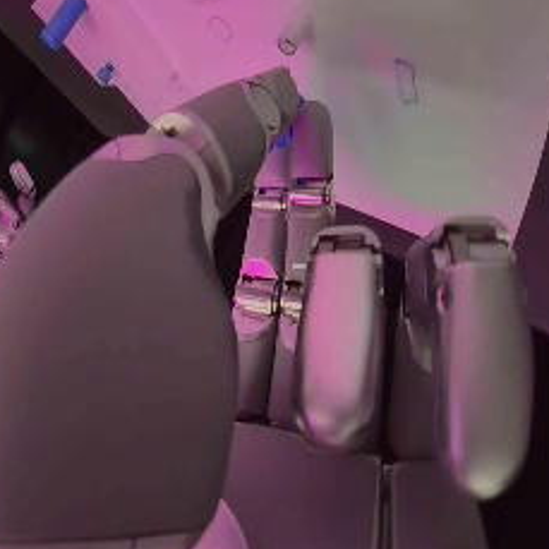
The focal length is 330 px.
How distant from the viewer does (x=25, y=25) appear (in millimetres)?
339

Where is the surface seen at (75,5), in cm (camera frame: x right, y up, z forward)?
(-13.1, 14.7, 16.1)

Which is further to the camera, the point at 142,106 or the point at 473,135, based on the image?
the point at 142,106

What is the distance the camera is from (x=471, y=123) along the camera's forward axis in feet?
0.399

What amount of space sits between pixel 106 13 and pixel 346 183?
197 mm

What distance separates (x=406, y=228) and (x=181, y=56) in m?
0.189

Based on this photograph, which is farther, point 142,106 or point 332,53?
point 142,106

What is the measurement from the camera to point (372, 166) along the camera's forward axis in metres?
0.193

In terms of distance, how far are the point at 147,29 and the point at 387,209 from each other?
197mm

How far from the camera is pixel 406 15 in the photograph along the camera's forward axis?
0.326 ft

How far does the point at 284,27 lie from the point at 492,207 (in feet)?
0.416

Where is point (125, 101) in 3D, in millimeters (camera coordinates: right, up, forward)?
(-207, 196, 399)

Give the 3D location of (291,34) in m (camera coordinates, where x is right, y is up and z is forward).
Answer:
(0.010, 0.078, 0.120)

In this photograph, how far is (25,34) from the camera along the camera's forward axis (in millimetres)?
372

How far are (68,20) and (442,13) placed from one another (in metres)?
0.221

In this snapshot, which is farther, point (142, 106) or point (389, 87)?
point (142, 106)

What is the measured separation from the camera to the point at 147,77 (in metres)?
0.238

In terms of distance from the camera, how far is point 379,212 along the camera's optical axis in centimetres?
23.6

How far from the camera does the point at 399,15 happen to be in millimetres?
101

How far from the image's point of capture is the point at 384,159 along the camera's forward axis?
0.589 ft

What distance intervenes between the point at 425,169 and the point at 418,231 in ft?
0.207
